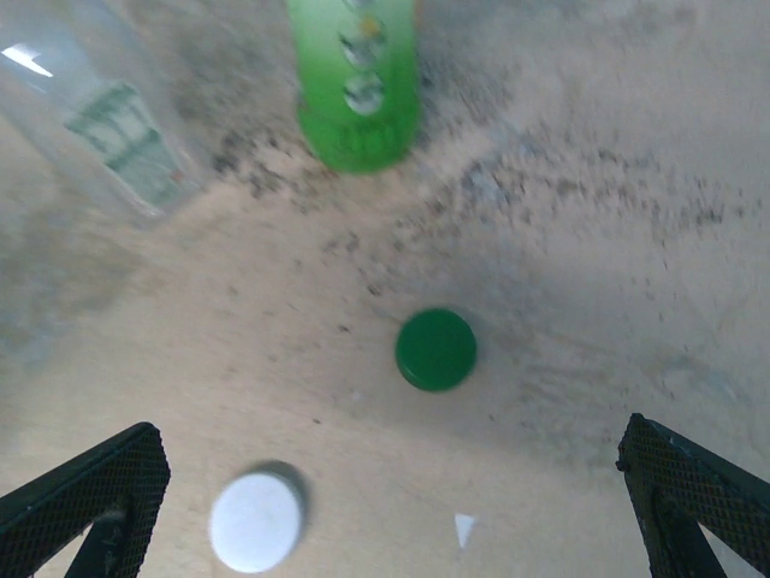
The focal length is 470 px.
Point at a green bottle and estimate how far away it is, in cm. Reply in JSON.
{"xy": [356, 45], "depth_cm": 18.6}
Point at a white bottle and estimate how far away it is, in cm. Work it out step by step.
Position in the image: (84, 93)
Edges: (43, 153), (144, 52)
Span in pixels = √((144 − 43)² + (153 − 52)²) = 143 px
True span ≈ 5.9 cm
Distance from the camera = focal length × true span ÷ span in pixels = 470 × 5.9 ÷ 143 = 19.4 cm
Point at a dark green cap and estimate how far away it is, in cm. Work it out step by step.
Position in the image: (437, 342)
Edges: (436, 308), (436, 390)
Span in pixels = 390 − 308 = 82 px
True span ≈ 4.0 cm
Distance from the camera = focal length × true span ÷ span in pixels = 470 × 4.0 ÷ 82 = 22.9 cm
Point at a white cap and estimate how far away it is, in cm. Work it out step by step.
Position in the image: (255, 524)
Edges: (209, 522), (301, 522)
Span in pixels = 301 − 209 = 92 px
True span ≈ 3.9 cm
Distance from the camera = focal length × true span ÷ span in pixels = 470 × 3.9 ÷ 92 = 19.9 cm
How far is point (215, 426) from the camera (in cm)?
22.3
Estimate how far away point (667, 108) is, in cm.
29.4
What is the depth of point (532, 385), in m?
0.233
